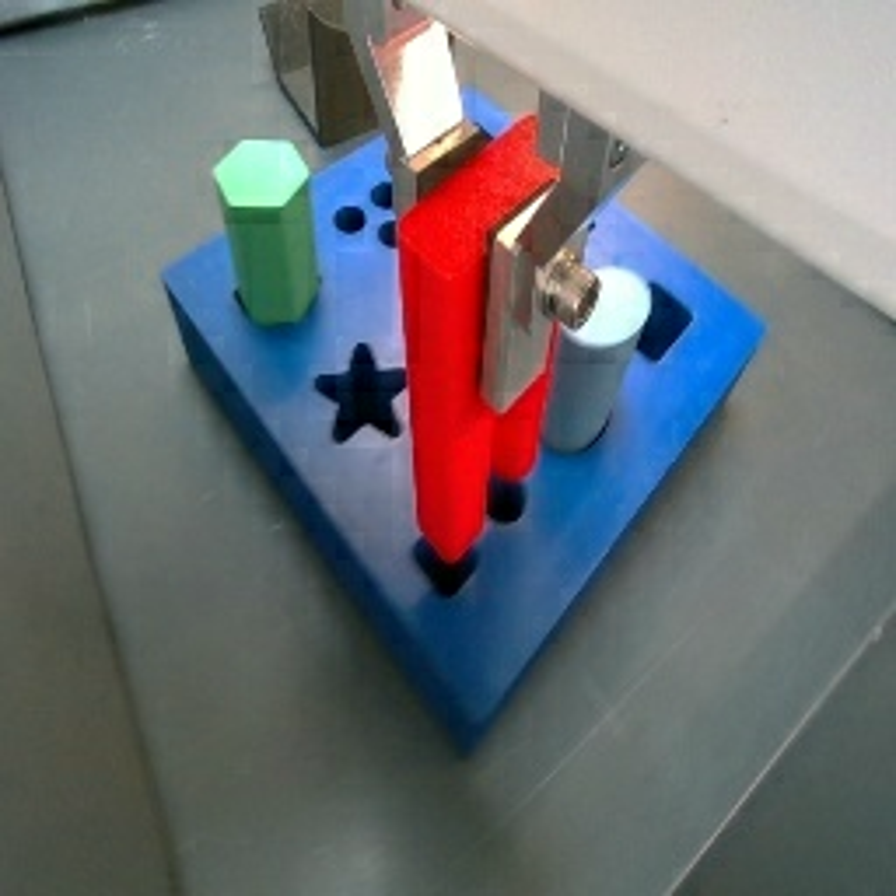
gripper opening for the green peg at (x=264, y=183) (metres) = 0.036
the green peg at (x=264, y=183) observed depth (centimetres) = 23.5
